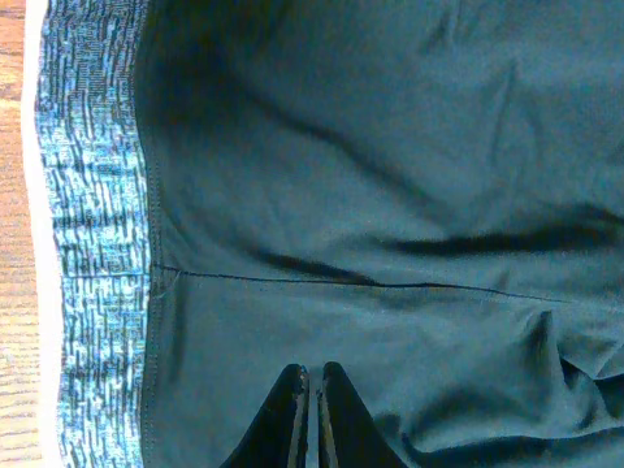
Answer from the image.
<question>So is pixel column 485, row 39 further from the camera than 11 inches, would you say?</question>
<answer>No</answer>
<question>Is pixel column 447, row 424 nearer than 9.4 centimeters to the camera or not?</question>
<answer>No</answer>
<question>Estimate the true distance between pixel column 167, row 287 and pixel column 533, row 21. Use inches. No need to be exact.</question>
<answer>Looks like 9 inches.</answer>
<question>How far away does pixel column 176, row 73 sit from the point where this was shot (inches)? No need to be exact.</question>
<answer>Its depth is about 7 inches.</answer>
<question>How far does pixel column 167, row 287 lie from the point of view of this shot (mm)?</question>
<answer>194 millimeters.</answer>
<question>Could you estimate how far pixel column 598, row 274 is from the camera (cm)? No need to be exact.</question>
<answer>23 centimeters, roughly.</answer>
